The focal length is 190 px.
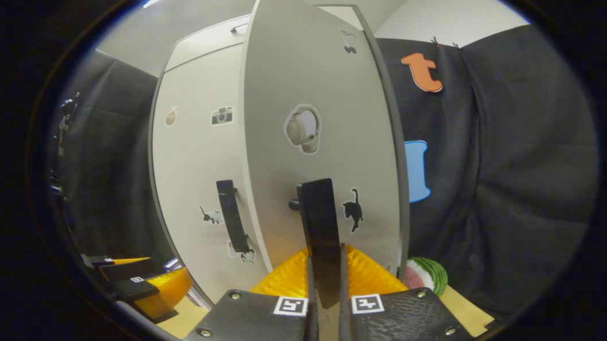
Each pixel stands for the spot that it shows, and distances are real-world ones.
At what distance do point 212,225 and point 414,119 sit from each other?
820mm

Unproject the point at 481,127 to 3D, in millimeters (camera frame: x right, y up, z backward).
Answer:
(830, 238, -533)

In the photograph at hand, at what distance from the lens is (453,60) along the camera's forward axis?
0.548 m

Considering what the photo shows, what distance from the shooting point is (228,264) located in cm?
29.7

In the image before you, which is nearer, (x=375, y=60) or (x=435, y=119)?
(x=375, y=60)

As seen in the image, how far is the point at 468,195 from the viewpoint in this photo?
596 mm

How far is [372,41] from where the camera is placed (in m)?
0.254

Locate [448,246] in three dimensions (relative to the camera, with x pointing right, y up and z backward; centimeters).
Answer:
(72.4, -45.1, -64.2)

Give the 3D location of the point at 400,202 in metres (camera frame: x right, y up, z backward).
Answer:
(0.149, -0.057, -0.251)

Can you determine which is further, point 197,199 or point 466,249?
point 466,249

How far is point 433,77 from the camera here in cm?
61.3

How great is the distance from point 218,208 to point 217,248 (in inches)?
3.77

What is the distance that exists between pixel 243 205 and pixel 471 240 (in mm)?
1056

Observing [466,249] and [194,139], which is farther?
[466,249]

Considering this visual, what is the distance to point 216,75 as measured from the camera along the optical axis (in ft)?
0.916

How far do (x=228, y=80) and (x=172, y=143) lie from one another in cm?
16.7

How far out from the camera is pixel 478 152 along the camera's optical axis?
55.4cm

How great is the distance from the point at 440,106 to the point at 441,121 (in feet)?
0.293

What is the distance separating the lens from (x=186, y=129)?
280 mm

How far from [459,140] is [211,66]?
3.082 ft

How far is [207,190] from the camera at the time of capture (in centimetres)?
28.0
